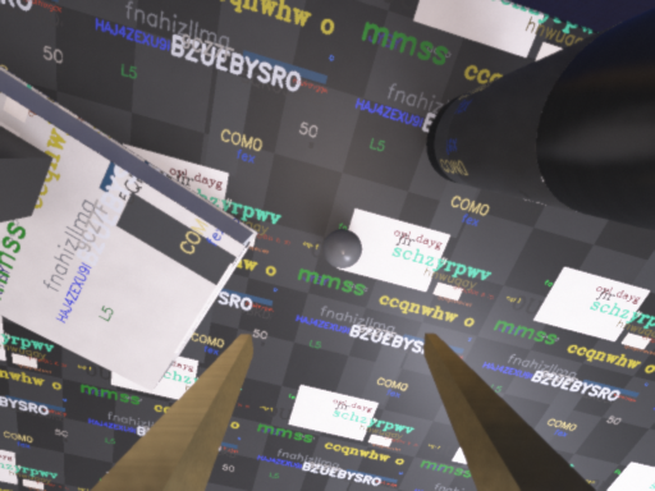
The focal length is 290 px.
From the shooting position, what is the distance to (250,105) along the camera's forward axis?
0.556 feet

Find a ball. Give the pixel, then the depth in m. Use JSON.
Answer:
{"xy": [342, 248], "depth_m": 0.170}

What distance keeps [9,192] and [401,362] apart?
258 mm

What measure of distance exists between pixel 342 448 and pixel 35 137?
12.11 inches

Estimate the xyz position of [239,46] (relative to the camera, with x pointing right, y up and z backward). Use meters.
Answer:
(-0.049, 0.112, -0.160)

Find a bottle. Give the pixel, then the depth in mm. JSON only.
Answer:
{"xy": [563, 128], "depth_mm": 70}

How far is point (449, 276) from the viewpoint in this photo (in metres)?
0.201

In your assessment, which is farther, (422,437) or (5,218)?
(422,437)

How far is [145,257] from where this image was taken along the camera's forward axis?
6.62 inches

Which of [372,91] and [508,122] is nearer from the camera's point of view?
[508,122]

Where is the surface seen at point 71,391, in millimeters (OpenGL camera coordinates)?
(-216, -123, -240)

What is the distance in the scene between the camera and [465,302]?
8.15 inches

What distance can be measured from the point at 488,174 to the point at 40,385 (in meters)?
0.359

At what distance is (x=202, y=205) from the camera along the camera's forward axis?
18.0 centimetres

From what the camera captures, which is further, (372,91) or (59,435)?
(59,435)

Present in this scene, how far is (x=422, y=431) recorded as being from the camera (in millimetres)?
246

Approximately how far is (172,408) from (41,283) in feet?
0.559

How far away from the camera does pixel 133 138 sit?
0.176 meters

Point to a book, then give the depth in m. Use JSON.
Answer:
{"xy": [109, 246], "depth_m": 0.166}

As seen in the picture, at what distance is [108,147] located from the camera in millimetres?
166
